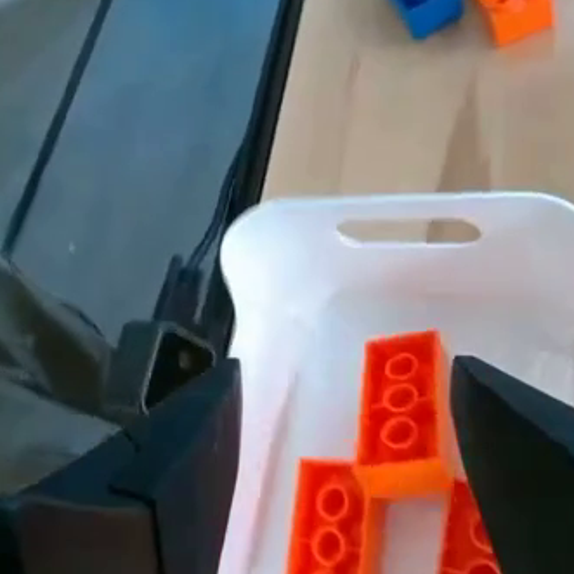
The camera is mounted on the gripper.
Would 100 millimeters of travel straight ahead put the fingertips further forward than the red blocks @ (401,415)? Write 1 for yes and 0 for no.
1
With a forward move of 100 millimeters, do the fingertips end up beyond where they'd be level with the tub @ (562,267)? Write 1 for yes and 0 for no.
1
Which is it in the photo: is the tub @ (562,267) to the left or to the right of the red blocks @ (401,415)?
right
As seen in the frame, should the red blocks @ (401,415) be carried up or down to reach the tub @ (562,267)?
up
